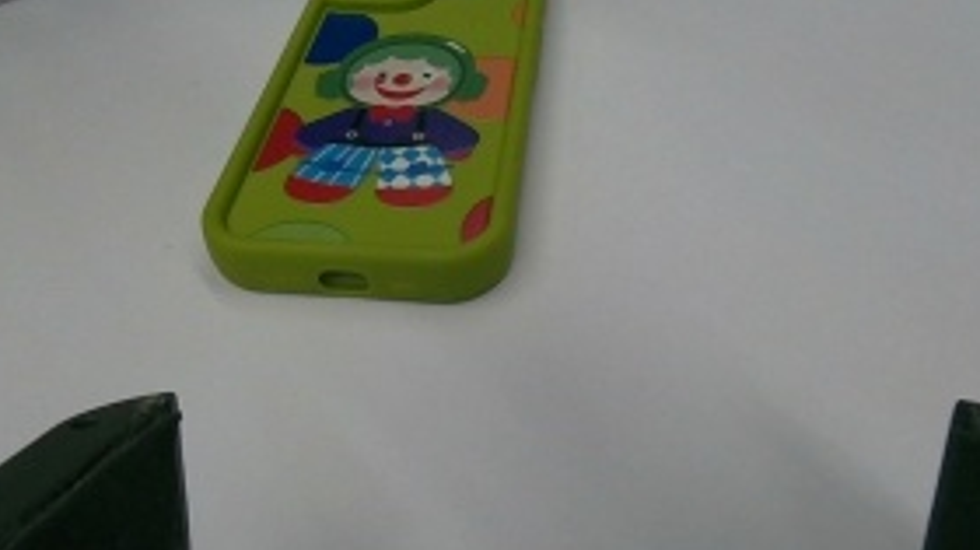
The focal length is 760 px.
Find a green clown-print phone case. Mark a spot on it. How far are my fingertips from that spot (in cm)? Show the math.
Where the fingertips would meet: pixel (539, 405), depth ≈ 11.2 cm
Green clown-print phone case: pixel (369, 187), depth ≈ 18.9 cm
Forward = object depth - fingertip depth = 18.9 - 11.2 = 7.7 cm
Right of the fingertips ≈ -3.6 cm
Down from the fingertips ≈ -4.9 cm
Distance = sqrt(forward^2 + right^2 + down^2) = sqrt(7.7^2 + (-3.6)^2 + (-4.9)^2) = 9.8 cm
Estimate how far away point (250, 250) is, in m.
0.18
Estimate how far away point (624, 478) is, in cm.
15.0
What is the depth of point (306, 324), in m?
0.18
